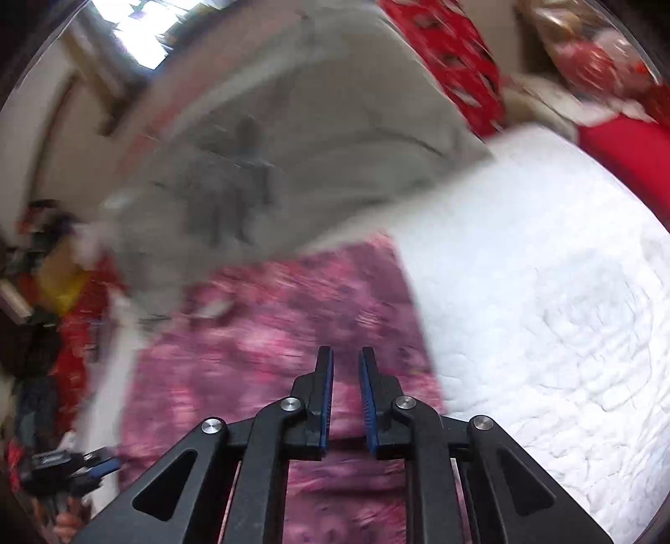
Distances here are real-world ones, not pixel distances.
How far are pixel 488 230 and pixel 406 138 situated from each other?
12.4 centimetres

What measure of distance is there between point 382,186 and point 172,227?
0.944 ft

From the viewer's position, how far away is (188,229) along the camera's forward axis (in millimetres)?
301

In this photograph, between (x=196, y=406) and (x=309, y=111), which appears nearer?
(x=196, y=406)

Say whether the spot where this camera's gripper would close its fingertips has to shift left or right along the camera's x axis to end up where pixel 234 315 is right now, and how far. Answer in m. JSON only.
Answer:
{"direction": "left", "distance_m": 0.108}

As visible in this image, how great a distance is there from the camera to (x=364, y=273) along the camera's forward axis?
202 mm

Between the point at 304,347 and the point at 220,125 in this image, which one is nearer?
the point at 304,347

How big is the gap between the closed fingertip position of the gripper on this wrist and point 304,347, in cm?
6.1

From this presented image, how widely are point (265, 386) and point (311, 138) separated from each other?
237mm

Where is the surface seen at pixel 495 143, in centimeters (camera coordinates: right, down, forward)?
(21.6, -19.6, 26.5)

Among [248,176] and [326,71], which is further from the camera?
[248,176]

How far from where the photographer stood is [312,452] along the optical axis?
63 mm

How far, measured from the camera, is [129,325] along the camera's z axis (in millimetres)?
528

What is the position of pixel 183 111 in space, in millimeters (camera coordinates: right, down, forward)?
(-220, -248, 251)

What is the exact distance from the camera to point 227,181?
0.881 ft

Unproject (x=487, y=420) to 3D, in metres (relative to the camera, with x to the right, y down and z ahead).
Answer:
(0.047, 0.043, 0.063)

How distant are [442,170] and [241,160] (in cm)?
22.9

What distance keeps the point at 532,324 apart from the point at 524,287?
30 millimetres

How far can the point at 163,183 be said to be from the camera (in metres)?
0.284

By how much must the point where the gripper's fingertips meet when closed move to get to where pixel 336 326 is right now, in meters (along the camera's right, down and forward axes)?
(-0.002, -0.007, 0.057)

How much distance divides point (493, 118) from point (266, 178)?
37.3 cm

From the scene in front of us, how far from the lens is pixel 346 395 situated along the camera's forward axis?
0.488ft

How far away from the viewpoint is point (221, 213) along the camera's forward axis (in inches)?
11.24

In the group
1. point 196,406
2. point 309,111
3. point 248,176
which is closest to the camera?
point 196,406

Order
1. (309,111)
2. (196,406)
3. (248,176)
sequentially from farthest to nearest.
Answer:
(248,176)
(309,111)
(196,406)

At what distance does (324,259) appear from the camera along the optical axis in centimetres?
24.0

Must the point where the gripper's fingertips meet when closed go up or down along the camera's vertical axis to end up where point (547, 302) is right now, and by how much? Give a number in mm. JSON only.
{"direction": "up", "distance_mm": 26}
